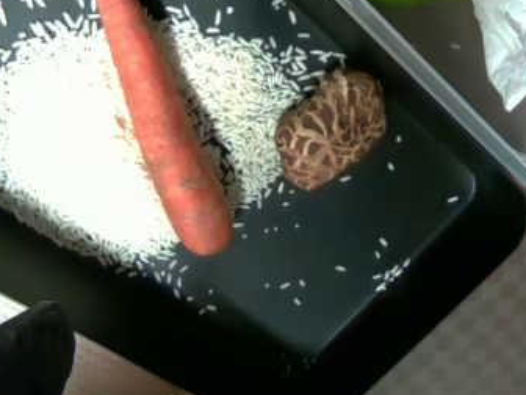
how much to nudge the hand left or right for the carrot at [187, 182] About 5.6 centimeters to the left, I think.
Along the tool's pointing axis, how far past the tip is the black tray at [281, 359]? 15.0 centimeters.
From the end effector's own viewpoint, up or down to point at the black tray? The answer is down.
Advance the TCP 8.4 centimeters along its approach direction: would it remain short of the carrot? yes
How far left or right of the fingertips is the black tray? 1.9 centimeters to the left to line up with the black tray.
